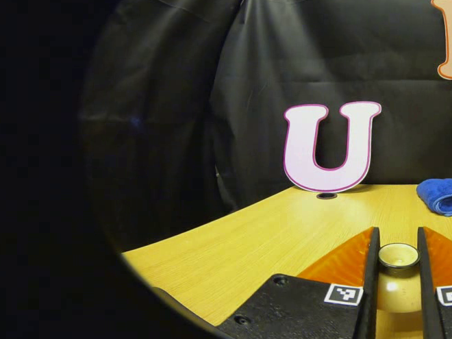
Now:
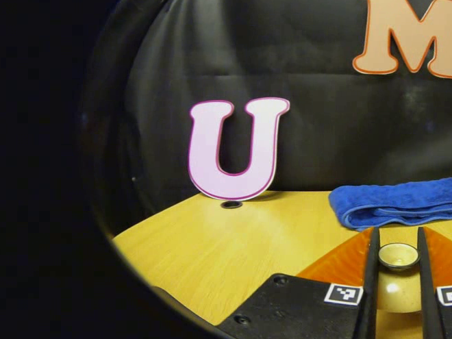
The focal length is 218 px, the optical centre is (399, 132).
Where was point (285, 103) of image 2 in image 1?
[377, 106]
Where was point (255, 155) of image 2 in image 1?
[350, 152]
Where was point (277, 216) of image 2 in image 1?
[370, 205]
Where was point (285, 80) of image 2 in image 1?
[375, 86]
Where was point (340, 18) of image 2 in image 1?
[419, 28]
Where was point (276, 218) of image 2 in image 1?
[369, 207]
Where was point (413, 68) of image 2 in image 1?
out of view
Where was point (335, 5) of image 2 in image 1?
[412, 16]
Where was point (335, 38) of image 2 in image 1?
[417, 47]
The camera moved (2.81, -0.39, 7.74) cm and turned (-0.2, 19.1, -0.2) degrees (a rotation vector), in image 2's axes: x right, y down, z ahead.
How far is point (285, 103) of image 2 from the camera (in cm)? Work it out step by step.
In image 1: (377, 106)
Lens distortion: too large to triangulate
Depth by eye ≈ 55.4 cm
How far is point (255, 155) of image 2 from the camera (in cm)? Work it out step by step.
In image 1: (350, 152)
Lens distortion: too large to triangulate
Depth by eye ≈ 49.4 cm
